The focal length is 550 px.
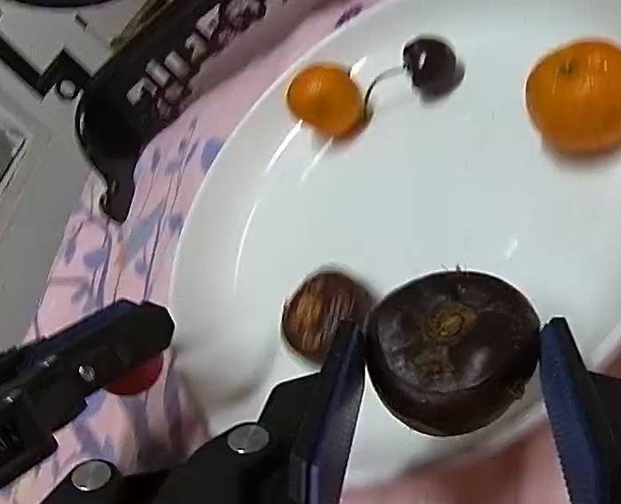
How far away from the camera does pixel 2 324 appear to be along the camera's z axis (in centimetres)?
115.2

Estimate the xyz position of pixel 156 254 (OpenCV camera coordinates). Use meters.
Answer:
(-0.112, 0.004, 0.385)

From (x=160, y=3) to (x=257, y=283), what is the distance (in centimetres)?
138.9

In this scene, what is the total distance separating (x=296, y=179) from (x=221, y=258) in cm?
6.0

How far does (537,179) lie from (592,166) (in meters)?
0.023

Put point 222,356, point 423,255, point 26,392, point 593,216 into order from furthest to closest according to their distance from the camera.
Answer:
point 222,356 > point 423,255 > point 593,216 > point 26,392

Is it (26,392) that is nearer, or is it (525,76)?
(26,392)

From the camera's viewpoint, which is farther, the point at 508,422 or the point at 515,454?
the point at 515,454

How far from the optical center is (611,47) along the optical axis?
16.0 cm

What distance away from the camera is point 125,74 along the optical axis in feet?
1.478

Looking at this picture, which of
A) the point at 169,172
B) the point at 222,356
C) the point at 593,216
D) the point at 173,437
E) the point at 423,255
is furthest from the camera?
the point at 169,172

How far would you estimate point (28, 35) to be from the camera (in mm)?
1176

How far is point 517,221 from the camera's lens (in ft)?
0.637

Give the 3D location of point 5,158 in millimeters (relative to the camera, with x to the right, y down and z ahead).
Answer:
(-811, -210, 1255)

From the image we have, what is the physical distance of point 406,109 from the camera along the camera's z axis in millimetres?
272

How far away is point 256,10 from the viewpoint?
1.336ft

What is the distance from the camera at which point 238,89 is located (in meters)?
0.432

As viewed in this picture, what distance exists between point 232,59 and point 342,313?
35.2 centimetres

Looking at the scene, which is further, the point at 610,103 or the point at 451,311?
the point at 610,103

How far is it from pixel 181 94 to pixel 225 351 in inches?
11.57

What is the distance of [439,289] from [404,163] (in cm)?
14.0

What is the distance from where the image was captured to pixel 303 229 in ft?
0.908

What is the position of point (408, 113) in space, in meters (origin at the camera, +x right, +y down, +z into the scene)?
(0.049, -0.071, 0.269)
